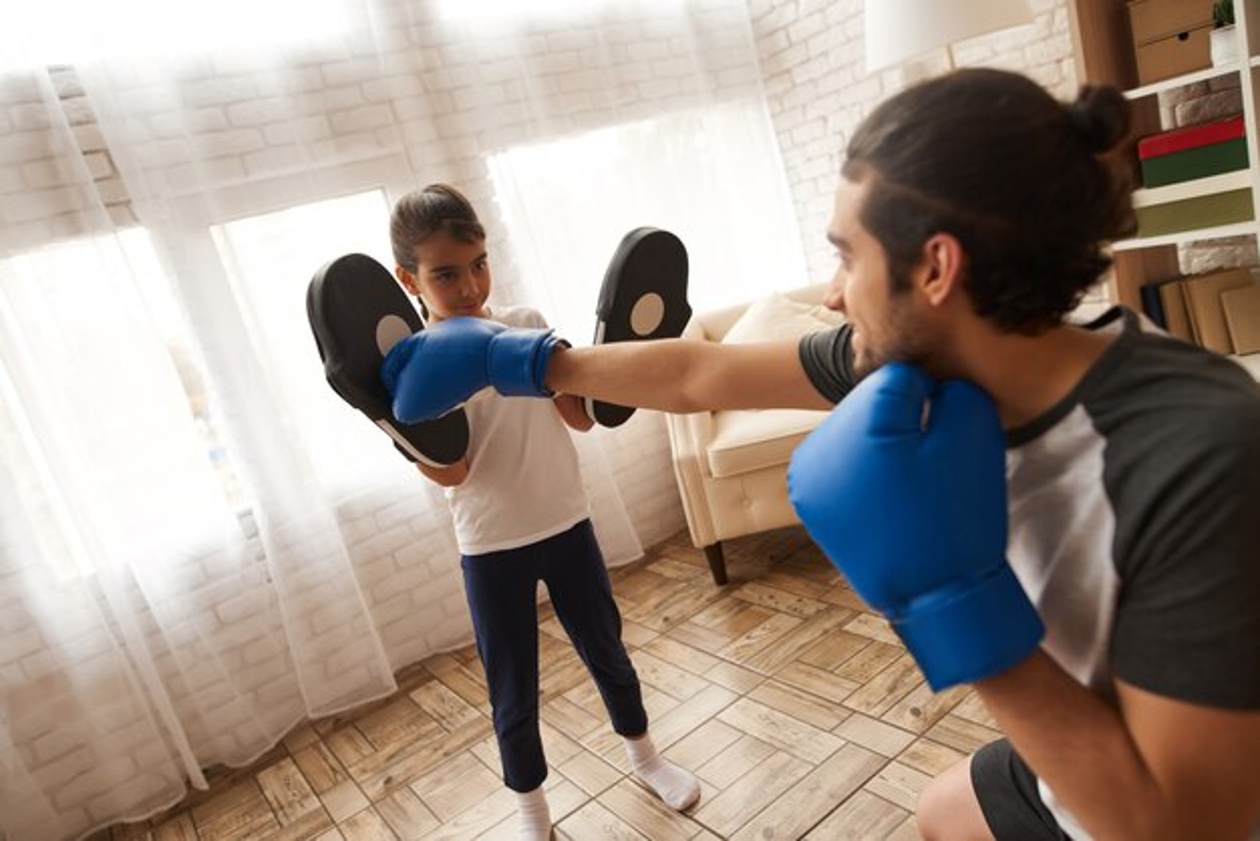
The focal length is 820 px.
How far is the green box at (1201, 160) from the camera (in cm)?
214.5
